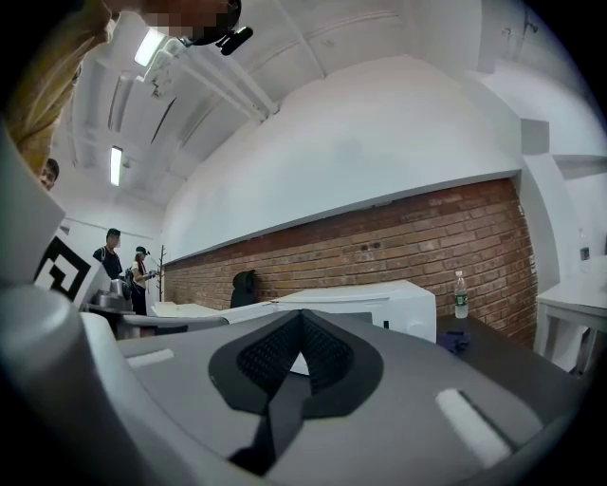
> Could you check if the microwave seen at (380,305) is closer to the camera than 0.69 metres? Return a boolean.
true
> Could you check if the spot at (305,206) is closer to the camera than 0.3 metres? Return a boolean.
false
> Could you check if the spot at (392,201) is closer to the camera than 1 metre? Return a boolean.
true
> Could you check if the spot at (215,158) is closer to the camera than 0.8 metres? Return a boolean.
false
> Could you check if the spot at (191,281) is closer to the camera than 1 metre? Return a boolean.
false
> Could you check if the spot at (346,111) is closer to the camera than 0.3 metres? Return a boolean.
false
